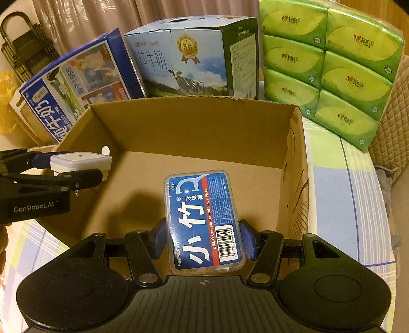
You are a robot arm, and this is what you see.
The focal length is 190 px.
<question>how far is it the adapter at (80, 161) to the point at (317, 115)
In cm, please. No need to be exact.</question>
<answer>~41cm</answer>
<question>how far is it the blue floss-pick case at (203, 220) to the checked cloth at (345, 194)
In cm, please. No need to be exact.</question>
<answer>~27cm</answer>
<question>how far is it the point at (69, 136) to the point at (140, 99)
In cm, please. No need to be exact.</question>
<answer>~13cm</answer>
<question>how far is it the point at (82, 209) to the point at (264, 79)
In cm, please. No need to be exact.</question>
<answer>~46cm</answer>
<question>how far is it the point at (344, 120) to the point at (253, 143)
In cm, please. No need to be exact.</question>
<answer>~21cm</answer>
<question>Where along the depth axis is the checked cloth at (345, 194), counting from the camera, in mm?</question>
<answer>~254mm</answer>
